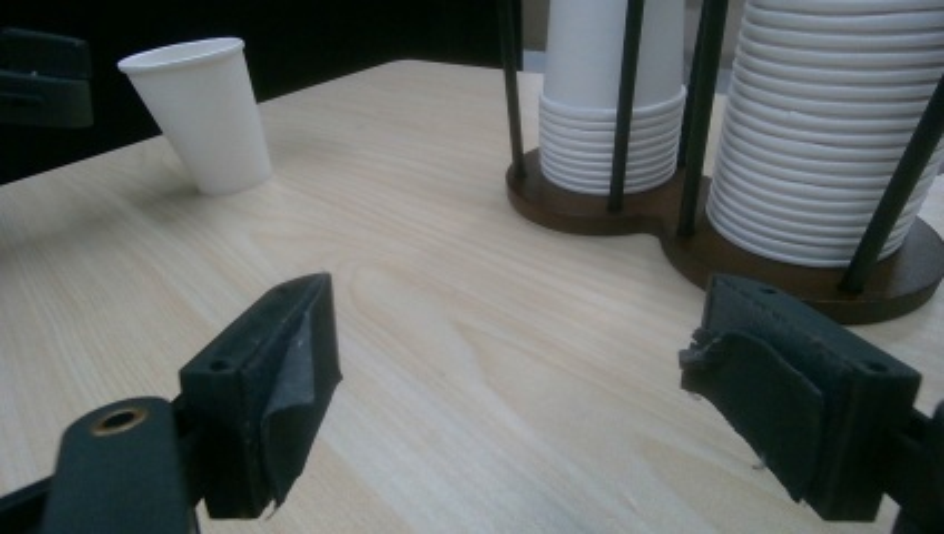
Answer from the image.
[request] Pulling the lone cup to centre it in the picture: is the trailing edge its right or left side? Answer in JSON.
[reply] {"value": "left"}
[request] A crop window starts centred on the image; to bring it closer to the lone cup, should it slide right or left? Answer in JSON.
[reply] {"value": "left"}
